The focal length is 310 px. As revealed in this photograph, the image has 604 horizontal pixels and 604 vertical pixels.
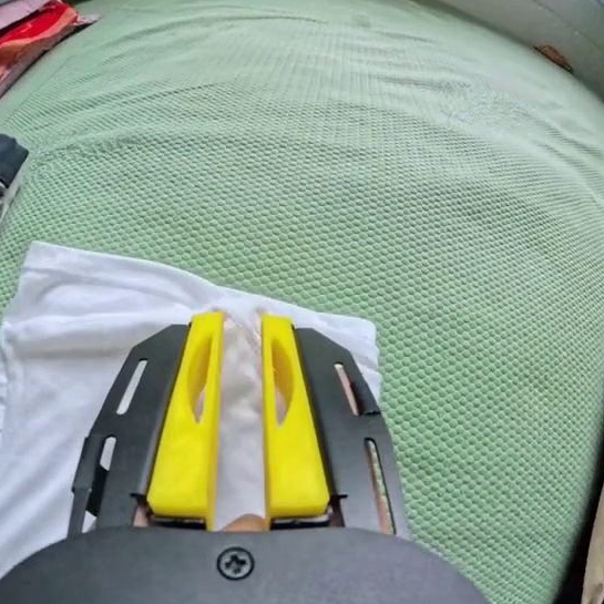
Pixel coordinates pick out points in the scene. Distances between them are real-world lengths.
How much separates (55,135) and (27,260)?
0.202m

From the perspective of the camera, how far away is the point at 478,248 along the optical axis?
0.275 meters

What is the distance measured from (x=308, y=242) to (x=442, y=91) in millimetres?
395

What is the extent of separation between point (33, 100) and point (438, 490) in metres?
0.735

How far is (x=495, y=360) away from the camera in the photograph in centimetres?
23.0

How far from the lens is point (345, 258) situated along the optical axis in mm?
248

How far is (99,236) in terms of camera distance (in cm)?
22.6

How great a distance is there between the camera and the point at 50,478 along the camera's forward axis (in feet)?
0.498

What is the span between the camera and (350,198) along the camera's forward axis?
0.272m

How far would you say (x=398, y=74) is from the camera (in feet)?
1.334

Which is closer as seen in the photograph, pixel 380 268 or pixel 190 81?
pixel 380 268

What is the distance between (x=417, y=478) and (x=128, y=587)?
209 millimetres

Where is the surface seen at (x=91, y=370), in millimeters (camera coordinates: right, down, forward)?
(-151, 48, 186)

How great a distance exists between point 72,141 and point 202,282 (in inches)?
10.38

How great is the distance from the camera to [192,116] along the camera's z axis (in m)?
0.299

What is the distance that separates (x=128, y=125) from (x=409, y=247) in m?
0.323

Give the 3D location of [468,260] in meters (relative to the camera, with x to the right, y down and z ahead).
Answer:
(0.152, -0.039, 0.266)

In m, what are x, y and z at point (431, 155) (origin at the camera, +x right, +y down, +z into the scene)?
(0.146, -0.160, 0.314)

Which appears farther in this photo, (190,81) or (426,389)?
(190,81)

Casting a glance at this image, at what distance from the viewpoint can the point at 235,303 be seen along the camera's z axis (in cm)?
21.6

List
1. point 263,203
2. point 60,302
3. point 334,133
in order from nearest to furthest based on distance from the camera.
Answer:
1. point 60,302
2. point 263,203
3. point 334,133

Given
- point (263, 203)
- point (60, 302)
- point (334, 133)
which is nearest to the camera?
point (60, 302)

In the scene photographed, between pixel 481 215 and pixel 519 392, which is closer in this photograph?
pixel 519 392
